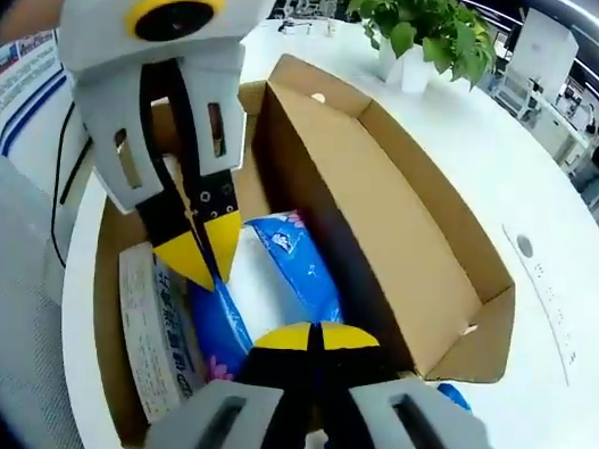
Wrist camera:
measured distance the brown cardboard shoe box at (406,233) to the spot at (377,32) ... 49 cm.
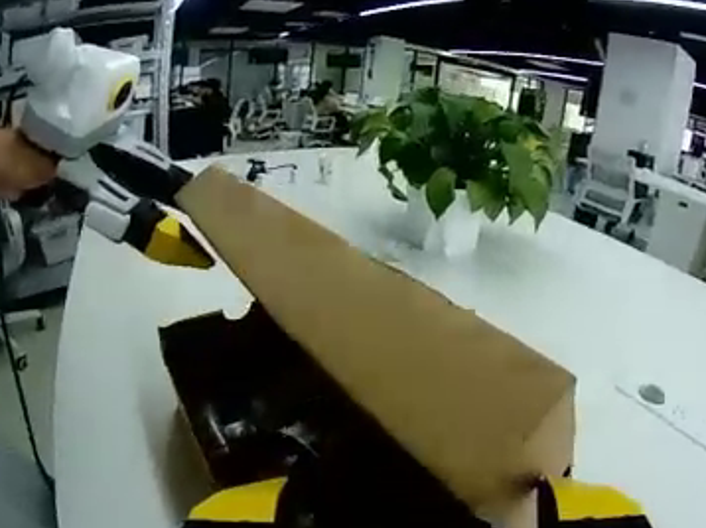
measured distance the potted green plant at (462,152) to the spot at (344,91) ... 649 cm.
